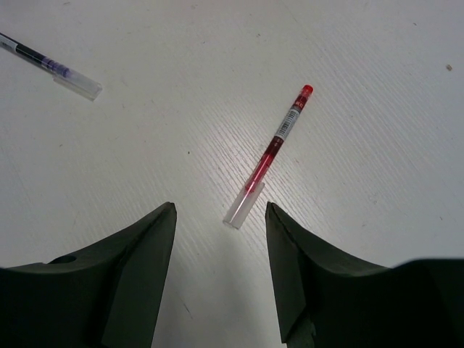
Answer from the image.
Question: Along the tool's pointing axis, how far past the tip is the red pen at [247, 197]? Give it in cm. Just the number.
Answer: 5.4

Question: What side-to-side motion aligns the claw with the red pen at [247, 197]? Give it in cm. Just the number. Use signs: + is left.
Answer: -1.9

